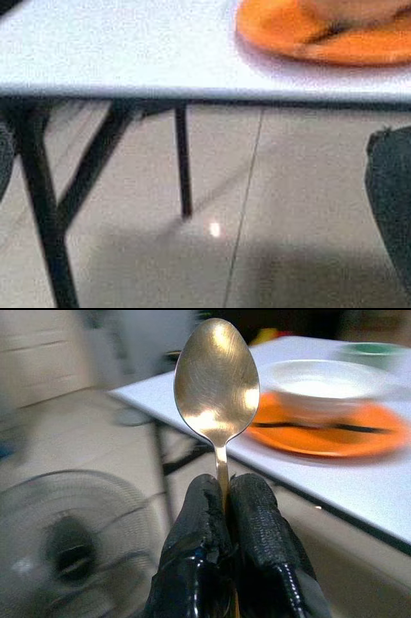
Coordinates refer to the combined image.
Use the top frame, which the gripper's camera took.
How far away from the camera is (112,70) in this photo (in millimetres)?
499

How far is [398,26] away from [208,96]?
0.165 m

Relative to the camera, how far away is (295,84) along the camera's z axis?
0.440m

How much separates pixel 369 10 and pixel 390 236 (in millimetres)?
396

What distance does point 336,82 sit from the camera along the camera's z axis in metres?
0.438

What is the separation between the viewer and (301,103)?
0.424 m

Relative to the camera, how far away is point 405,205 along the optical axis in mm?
93

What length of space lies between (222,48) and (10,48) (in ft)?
0.735

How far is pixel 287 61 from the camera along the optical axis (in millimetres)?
470

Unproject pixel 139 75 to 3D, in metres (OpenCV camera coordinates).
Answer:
(-0.057, -0.066, 0.485)

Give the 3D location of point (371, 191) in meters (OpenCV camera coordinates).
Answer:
(0.029, 0.006, 0.106)

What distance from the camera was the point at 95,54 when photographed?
53.3 cm

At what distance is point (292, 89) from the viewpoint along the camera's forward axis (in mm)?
431

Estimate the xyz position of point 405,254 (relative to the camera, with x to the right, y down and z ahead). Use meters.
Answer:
(0.030, 0.015, 0.094)

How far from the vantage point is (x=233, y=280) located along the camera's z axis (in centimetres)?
108.3
